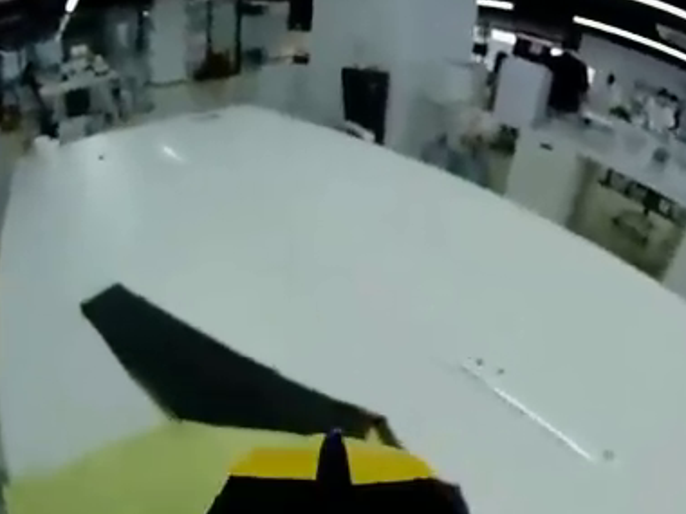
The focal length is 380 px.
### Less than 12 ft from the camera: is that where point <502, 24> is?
no

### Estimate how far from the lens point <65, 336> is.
1.5 ft

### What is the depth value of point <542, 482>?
1.1 ft

